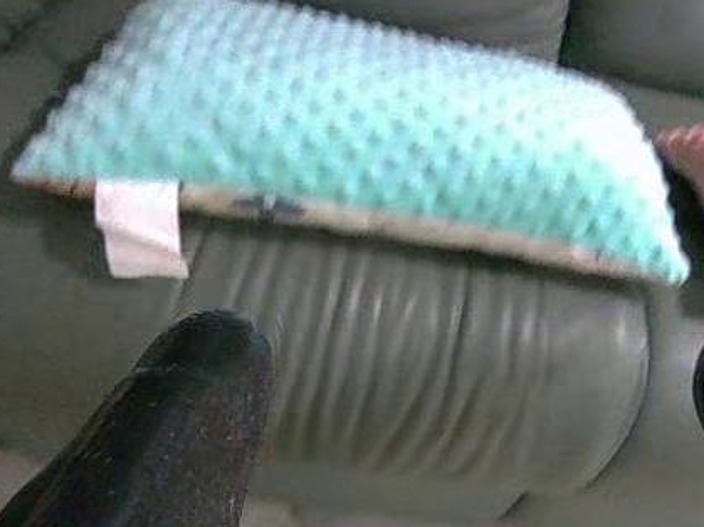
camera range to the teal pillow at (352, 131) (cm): 42.9
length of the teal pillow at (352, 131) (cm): 39.9
